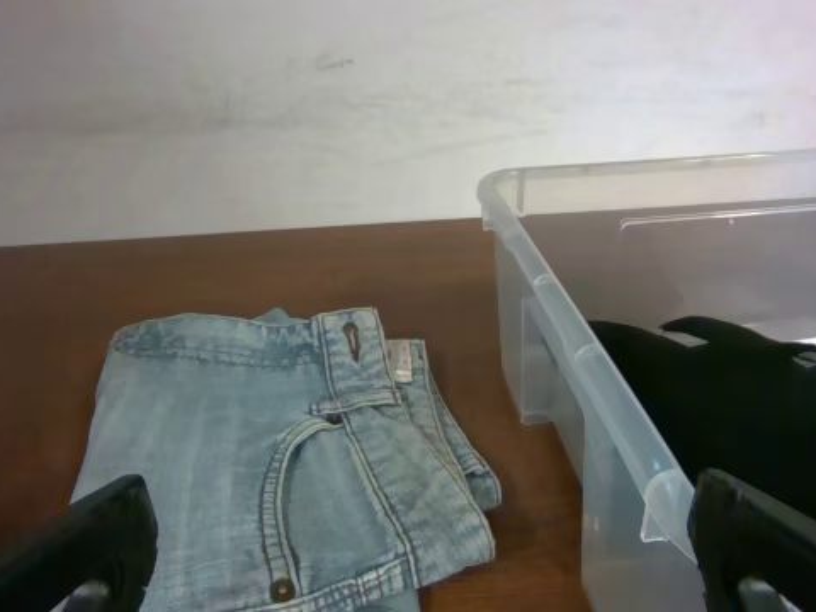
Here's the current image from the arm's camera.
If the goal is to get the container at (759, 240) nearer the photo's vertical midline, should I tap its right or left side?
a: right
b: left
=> a: right
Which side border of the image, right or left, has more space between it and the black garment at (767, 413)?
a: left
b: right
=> a: left
